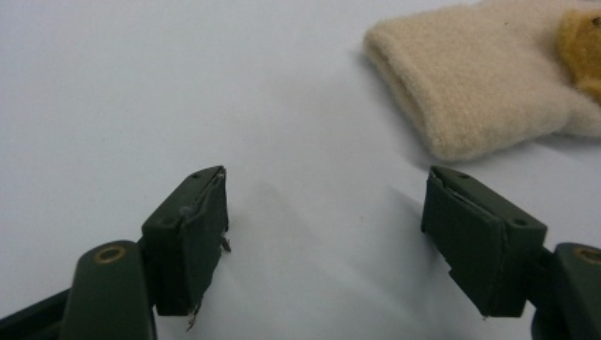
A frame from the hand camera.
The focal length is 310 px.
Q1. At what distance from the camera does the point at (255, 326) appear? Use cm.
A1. Approx. 9.3 centimeters

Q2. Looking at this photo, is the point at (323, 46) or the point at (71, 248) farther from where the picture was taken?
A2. The point at (323, 46)

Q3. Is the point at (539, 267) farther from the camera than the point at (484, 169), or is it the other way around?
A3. The point at (484, 169)

